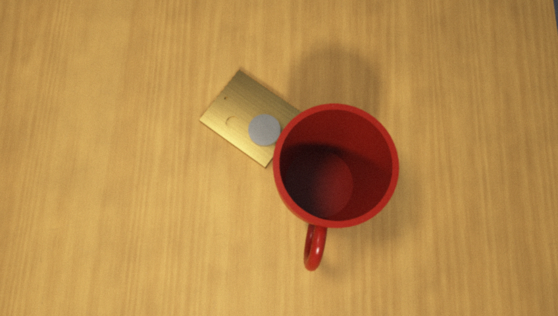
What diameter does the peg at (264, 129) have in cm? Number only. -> 3.3
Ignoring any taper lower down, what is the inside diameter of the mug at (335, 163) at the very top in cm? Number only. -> 8.1
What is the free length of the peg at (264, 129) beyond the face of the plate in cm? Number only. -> 0.7
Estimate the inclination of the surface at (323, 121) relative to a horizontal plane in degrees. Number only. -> 89
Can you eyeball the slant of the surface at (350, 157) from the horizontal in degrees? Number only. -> 85
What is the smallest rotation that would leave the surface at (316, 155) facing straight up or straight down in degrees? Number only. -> 0
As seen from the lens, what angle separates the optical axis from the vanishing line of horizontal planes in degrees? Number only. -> 79
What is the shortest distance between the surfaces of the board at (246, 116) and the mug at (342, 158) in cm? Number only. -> 1.3
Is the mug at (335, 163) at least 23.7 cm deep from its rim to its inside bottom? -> No
